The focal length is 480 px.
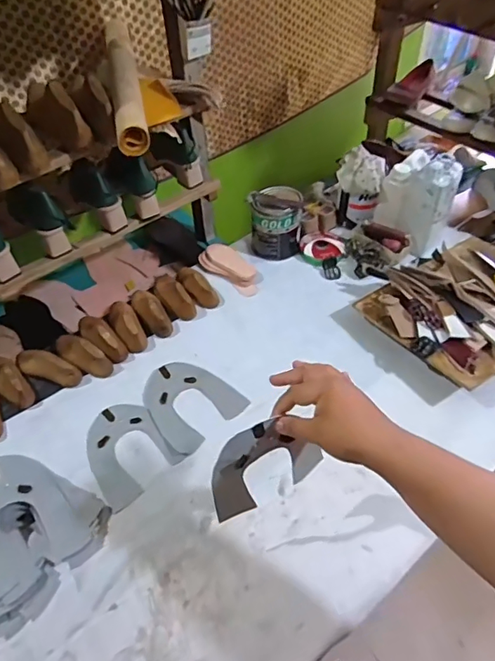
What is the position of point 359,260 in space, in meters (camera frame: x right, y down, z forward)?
(0.238, -0.149, 1.028)

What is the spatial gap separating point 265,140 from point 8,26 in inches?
41.44

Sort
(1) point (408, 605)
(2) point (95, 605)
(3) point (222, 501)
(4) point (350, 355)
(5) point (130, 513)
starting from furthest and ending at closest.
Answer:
(1) point (408, 605) → (4) point (350, 355) → (5) point (130, 513) → (2) point (95, 605) → (3) point (222, 501)

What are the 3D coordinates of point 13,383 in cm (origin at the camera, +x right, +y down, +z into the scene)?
(-40.0, 8.9, 82.5)

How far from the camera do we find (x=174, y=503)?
0.741m

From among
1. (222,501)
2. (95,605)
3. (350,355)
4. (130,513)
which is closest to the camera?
(222,501)

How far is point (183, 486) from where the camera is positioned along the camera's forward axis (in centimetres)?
75.8

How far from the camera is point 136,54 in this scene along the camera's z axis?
1.179m

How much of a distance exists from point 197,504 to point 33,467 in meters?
0.248

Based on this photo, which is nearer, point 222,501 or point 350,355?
point 222,501

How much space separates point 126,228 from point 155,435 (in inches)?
18.49

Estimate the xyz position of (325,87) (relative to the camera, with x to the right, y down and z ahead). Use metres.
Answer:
(0.274, -0.856, 1.675)

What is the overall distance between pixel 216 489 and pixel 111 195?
0.648 m

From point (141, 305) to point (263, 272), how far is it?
272mm

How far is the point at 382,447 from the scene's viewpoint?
1.565ft

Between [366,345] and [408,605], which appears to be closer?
[366,345]

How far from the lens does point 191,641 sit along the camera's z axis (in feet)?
2.061

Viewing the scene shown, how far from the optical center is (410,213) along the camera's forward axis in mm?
1045

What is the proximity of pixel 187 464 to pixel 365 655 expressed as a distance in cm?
84.7

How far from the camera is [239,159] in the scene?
5.849 feet

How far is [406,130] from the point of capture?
1957 millimetres

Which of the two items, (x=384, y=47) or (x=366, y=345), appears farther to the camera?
(x=384, y=47)

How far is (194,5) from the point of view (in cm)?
88.6
